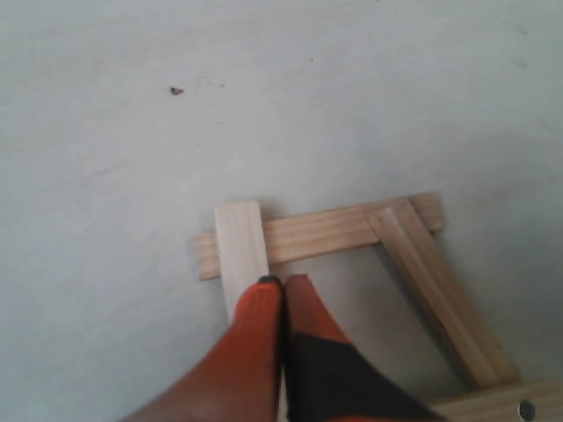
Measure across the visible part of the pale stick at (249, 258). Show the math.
Actual span ≈ 1.8 cm
Opposite edges: (219, 263), (266, 256)
Apparent span = √((266 − 219)² + (263 − 256)²) = 48 px
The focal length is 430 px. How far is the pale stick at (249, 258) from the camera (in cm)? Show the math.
Distance = focal length × actual span ÷ apparent span = 430 × 1.8 ÷ 48 = 16.1 cm
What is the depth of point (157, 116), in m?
0.19
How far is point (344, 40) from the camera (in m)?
0.23
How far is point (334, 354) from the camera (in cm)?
7.8
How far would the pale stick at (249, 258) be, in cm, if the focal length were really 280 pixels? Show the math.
Distance = focal length × actual span ÷ apparent span = 280 × 1.8 ÷ 48 = 10.5 cm
